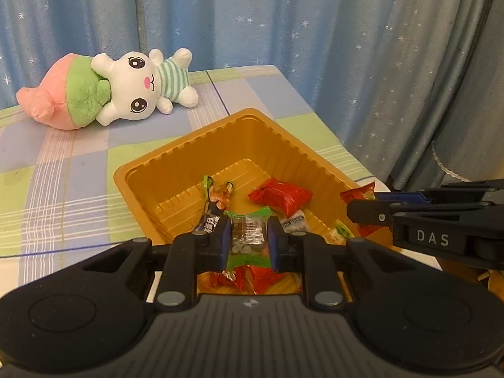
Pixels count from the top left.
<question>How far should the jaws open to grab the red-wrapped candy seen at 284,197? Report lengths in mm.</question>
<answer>About 35 millimetres, judging by the image.</answer>
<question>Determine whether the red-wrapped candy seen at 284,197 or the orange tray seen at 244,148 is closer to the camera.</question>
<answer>The nearer one is the red-wrapped candy.</answer>
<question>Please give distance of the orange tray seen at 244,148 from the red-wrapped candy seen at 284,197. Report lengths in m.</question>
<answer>I get 0.11 metres.</answer>
